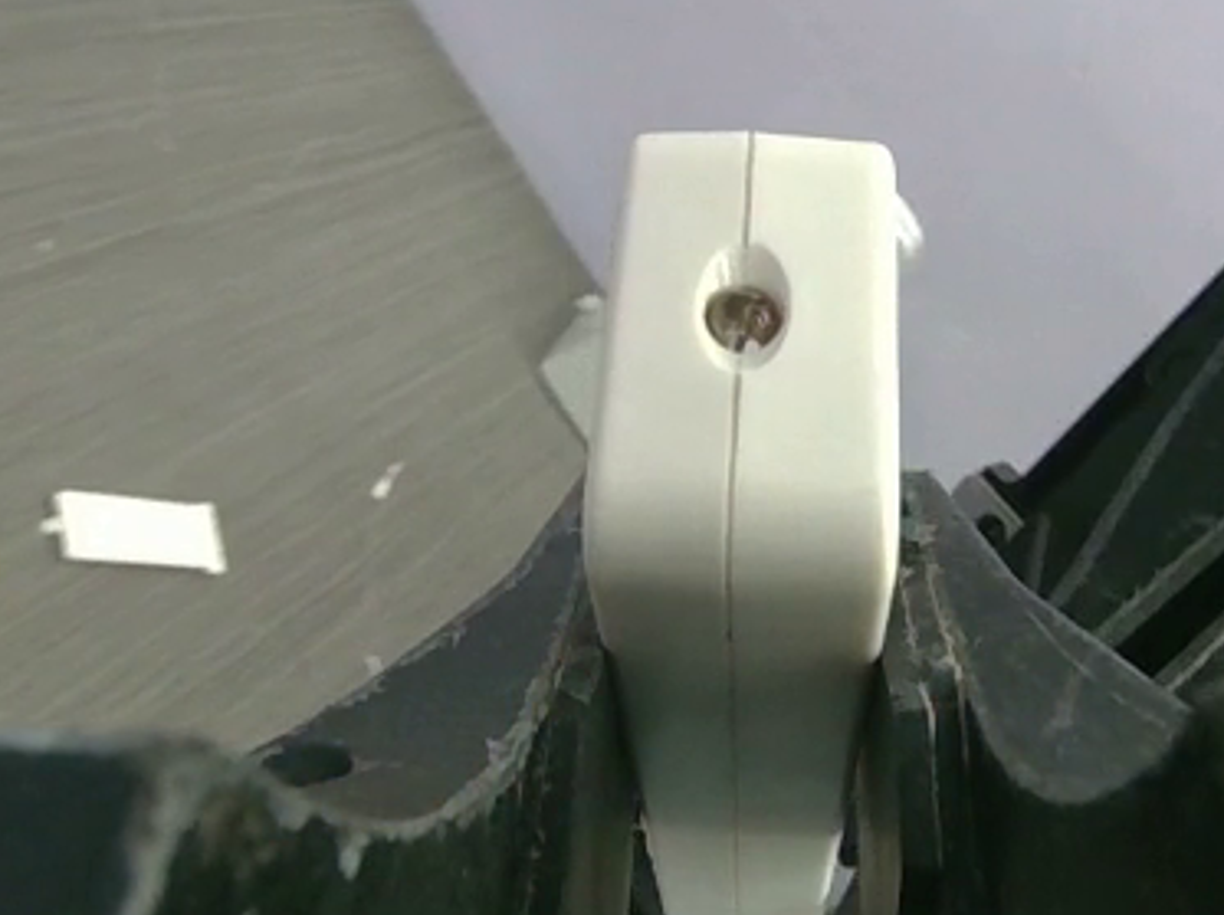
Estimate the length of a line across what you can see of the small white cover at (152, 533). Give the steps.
Real size ≈ 6.3 cm
Endpoints: (41, 522), (220, 540)
Size in pixels = √((220 − 41)² + (540 − 522)²) = 180 px
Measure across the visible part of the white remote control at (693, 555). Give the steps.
Real size ≈ 2.0 cm
Endpoints: (584, 549), (892, 568)
Size in pixels = √((892 − 584)² + (568 − 549)²) = 309 px
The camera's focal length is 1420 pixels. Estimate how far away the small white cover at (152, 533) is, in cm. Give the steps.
Depth = focal length × real size ÷ size in pixels = 1420 × 6.3 ÷ 180 = 49.7 cm
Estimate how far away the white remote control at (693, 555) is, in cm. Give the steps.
Depth = focal length × real size ÷ size in pixels = 1420 × 2.0 ÷ 309 = 9.2 cm
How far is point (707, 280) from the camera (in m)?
0.093
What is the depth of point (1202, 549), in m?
0.187
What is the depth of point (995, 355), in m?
0.857
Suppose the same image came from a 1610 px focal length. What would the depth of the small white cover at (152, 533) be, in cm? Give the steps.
Depth = focal length × real size ÷ size in pixels = 1610 × 6.3 ÷ 180 = 56.4 cm
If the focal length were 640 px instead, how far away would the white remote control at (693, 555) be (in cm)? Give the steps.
Depth = focal length × real size ÷ size in pixels = 640 × 2.0 ÷ 309 = 4.1 cm
